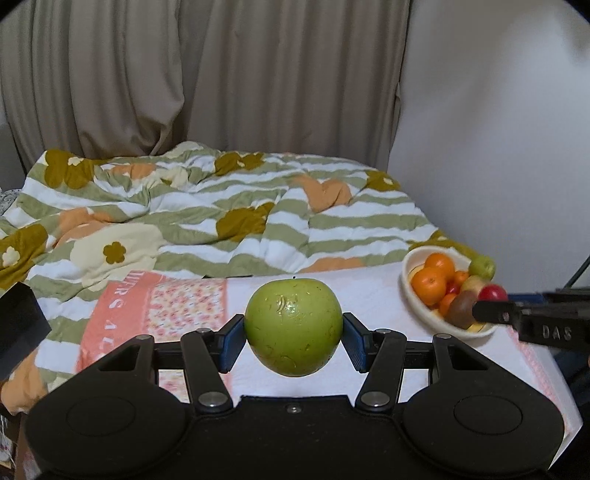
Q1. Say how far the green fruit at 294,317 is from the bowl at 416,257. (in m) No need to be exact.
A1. 0.39

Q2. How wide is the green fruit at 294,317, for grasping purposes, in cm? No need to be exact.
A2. 5

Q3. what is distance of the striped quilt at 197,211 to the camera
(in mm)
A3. 812

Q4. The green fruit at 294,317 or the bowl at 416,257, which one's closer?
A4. green fruit

